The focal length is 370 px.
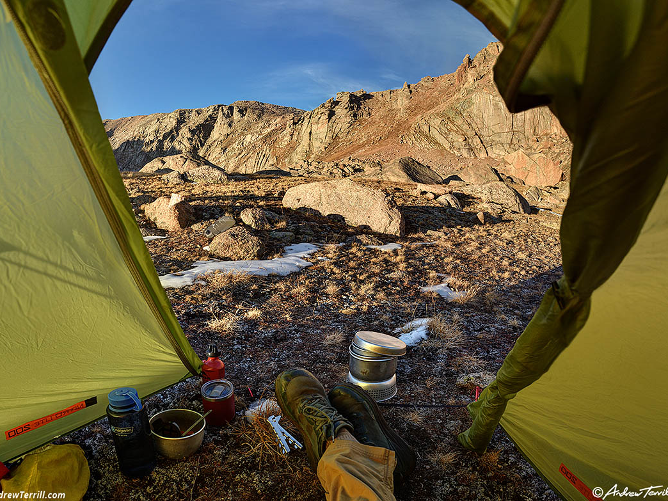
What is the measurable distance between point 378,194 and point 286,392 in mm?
7777

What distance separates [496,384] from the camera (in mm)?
2261

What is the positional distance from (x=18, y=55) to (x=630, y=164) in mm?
2774

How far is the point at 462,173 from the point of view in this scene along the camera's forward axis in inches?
786

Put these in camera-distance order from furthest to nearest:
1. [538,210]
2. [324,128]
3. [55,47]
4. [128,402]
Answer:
[324,128] > [538,210] > [128,402] > [55,47]

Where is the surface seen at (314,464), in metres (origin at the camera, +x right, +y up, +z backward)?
(-0.13, -1.38, -2.40)

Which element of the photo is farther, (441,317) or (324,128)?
(324,128)

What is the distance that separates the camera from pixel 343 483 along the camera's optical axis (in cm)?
184

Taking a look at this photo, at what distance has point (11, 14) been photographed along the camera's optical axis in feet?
5.68

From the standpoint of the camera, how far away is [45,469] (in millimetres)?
2097

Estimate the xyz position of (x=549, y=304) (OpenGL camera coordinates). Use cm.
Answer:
(98, -25, -171)

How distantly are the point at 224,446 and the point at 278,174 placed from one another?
1653cm

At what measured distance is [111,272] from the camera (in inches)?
106

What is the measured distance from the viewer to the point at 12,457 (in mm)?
2313

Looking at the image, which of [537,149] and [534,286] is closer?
[534,286]

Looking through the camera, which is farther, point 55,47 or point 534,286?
point 534,286

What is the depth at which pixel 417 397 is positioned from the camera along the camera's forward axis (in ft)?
11.1

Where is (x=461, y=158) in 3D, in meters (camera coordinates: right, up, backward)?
(9.60, 6.94, -28.18)

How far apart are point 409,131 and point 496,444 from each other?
105 feet

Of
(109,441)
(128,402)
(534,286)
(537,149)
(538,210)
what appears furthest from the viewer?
(537,149)

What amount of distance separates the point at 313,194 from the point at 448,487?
8.63m

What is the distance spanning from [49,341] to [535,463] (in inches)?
136

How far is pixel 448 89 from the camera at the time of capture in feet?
115
